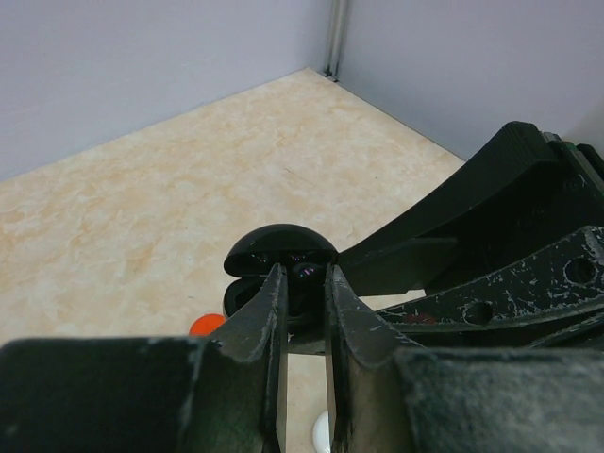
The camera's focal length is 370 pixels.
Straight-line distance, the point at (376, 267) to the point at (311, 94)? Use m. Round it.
roughly 0.68 m
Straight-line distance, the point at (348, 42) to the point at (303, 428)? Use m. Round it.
roughly 0.77 m
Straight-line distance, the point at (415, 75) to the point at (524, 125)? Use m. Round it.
roughly 0.68 m
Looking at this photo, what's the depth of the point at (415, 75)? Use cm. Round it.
roughly 74 cm
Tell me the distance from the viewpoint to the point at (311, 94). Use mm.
roughly 770 mm
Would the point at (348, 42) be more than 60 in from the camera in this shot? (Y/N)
N
